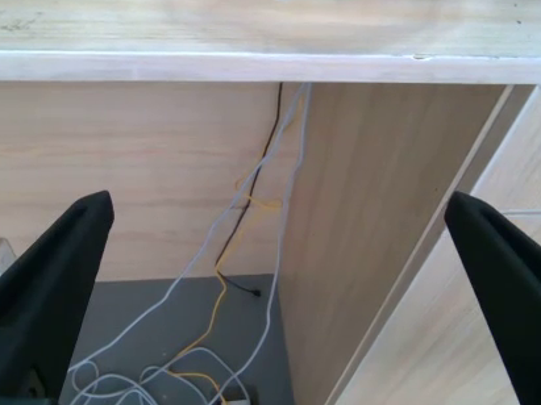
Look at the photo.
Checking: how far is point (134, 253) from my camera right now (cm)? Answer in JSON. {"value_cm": 113.0}
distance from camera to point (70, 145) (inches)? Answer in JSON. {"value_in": 34.2}
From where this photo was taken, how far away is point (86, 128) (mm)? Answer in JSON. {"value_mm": 847}
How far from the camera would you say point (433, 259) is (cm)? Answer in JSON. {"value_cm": 43.0}
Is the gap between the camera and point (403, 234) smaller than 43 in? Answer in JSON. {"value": true}
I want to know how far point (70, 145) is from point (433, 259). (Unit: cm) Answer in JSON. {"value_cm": 73.7}
